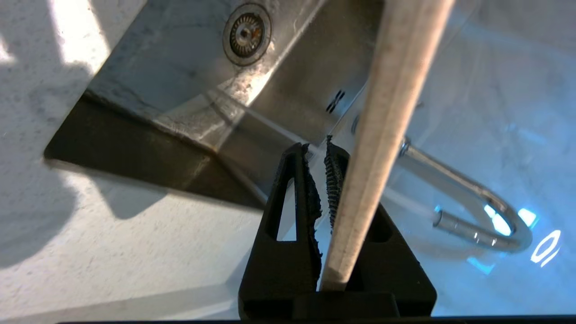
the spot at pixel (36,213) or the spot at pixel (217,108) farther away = The spot at pixel (217,108).
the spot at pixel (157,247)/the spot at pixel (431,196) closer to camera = The spot at pixel (157,247).
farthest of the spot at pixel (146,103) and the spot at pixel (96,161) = The spot at pixel (146,103).
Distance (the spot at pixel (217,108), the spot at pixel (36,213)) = 40.6 cm.
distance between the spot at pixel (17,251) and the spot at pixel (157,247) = 14.6 cm.
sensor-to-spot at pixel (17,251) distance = 23.0 cm.
